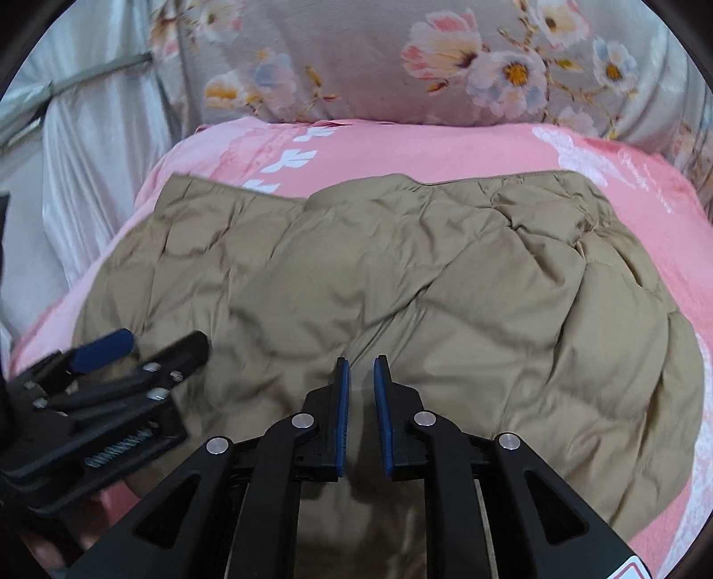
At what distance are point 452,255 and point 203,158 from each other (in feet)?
1.981

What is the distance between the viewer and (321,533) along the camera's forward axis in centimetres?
7.5

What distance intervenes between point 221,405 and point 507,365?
0.131 m

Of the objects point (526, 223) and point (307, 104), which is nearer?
point (526, 223)

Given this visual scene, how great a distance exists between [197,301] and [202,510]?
14.1 cm

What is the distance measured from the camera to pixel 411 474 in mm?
63

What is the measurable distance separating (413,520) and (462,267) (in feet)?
0.395

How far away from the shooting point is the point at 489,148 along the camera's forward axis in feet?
1.295

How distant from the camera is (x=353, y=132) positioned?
53.6cm

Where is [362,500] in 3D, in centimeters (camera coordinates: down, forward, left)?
(7.4, 8.3, -0.2)

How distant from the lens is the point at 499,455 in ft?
0.189

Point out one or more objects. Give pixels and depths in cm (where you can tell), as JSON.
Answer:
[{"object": "grey bar", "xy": [98, 71]}, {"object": "pink sheet", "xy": [424, 152], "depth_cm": 41.8}]

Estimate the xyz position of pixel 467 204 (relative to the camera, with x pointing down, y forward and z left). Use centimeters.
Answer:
(-6.7, 17.6, -7.7)

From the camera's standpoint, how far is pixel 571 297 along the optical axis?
0.108m

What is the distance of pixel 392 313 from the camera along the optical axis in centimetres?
13.0

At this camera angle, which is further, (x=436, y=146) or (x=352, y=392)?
(x=436, y=146)

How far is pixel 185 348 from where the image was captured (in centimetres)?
11.4

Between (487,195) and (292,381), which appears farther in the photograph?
(487,195)
